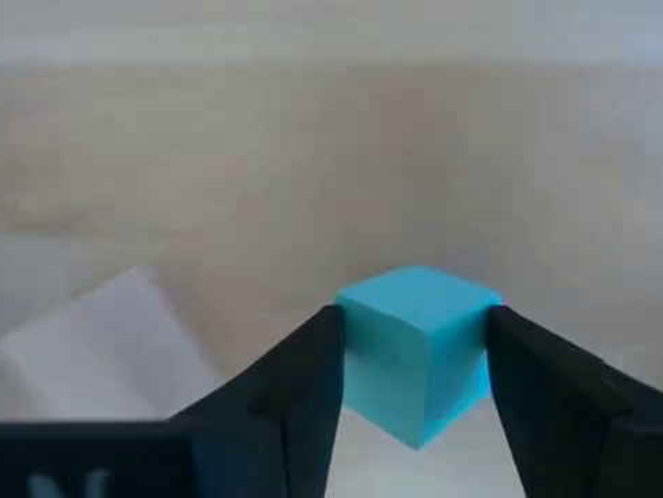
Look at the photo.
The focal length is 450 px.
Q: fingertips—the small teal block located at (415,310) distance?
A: It measures 1.1 centimetres.
